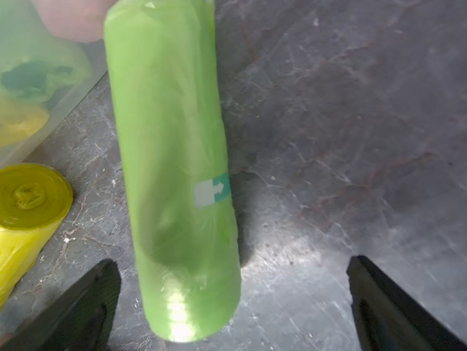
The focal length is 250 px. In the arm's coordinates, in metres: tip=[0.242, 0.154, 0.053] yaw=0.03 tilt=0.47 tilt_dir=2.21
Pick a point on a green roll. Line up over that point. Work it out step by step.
Green roll: at (159, 25)
Where the gripper would land: (256, 226)
Error right in the picture ~ -0.032 m
Error up in the picture ~ 0.093 m
Picture right, in the arm's axes = (cos(yaw), sin(yaw)) = (cos(0.03), sin(0.03)) = (1.000, 0.030)
Picture up, in the arm's axes = (-sin(yaw), cos(yaw)) = (-0.030, 1.000)
Move = error right * picture right + error up * picture up = -0.032 * (1.000, 0.030) + 0.093 * (-0.030, 1.000) = (-0.035, 0.092) m
New position = tip + move = (0.242, 0.154) + (-0.035, 0.092) = (0.207, 0.246) m
Length of the move = sqrt((-0.035)**2 + 0.092**2) = 0.098 m
Lined up to begin with (within 0.02 m)? 0.098 >= 0.02, so no
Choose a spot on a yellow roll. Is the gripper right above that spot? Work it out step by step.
Yellow roll: at (15, 212)
Where the gripper would land: (256, 226)
Error right in the picture ~ -0.136 m
Error up in the picture ~ 0.006 m
Picture right, in the arm's axes = (cos(yaw), sin(yaw)) = (cos(0.03), sin(0.03)) = (1.000, 0.030)
Picture up, in the arm's axes = (-sin(yaw), cos(yaw)) = (-0.030, 1.000)
Move = error right * picture right + error up * picture up = -0.136 * (1.000, 0.030) + 0.006 * (-0.030, 1.000) = (-0.136, 0.002) m
New position = tip + move = (0.242, 0.154) + (-0.136, 0.002) = (0.106, 0.156) m
Length of the move = sqrt((-0.136)**2 + 0.002**2) = 0.136 m
Lined up (within 0.02 m)? 0.136 >= 0.02, so no
